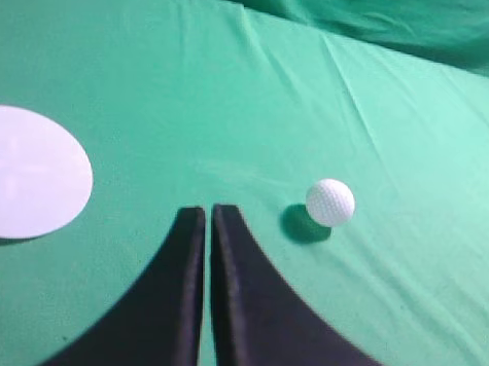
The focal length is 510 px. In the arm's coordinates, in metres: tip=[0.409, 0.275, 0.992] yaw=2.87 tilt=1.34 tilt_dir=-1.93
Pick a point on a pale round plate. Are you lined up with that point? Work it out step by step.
Pale round plate: pixel (2, 169)
Going straight down, the gripper lands: below the image
Gap right in the image ≈ -0.087 m
Gap up in the image ≈ 0.191 m
Image right, in the arm's axes = (cos(yaw), sin(yaw)) = (cos(2.87), sin(2.87)) = (-0.963, 0.268)
Image up, in the arm's axes = (-sin(yaw), cos(yaw)) = (-0.268, -0.963)
Move = gap right · image right + gap up · image up = -0.087 · (-0.963, 0.268) + 0.191 · (-0.268, -0.963) = (0.033, -0.207) m
Target = tip + move = (0.409, 0.275) + (0.033, -0.207) = (0.442, 0.068) m
Length of the move = √(0.033² + (-0.207)²) = 0.210 m
Lined up (within 0.02 m)? 0.210 ≥ 0.02, so no
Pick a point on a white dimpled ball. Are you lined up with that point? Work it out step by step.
White dimpled ball: pixel (329, 197)
Going straight down, the gripper lands: below the image
Gap right in the image ≈ 0.161 m
Gap up in the image ≈ 0.218 m
Image right, in the arm's axes = (cos(yaw), sin(yaw)) = (cos(2.87), sin(2.87)) = (-0.963, 0.268)
Image up, in the arm's axes = (-sin(yaw), cos(yaw)) = (-0.268, -0.963)
Move = gap right · image right + gap up · image up = 0.161 · (-0.963, 0.268) + 0.218 · (-0.268, -0.963) = (-0.213, -0.167) m
Target = tip + move = (0.409, 0.275) + (-0.213, -0.167) = (0.196, 0.108) m
Length of the move = √((-0.213)² + (-0.167)²) = 0.271 m
Lined up (within 0.02 m)? 0.271 ≥ 0.02, so no
